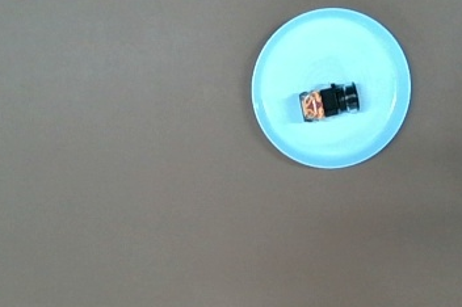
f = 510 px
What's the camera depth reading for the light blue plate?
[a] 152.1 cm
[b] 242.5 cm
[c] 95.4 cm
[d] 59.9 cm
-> d
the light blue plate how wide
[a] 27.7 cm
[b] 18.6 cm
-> b
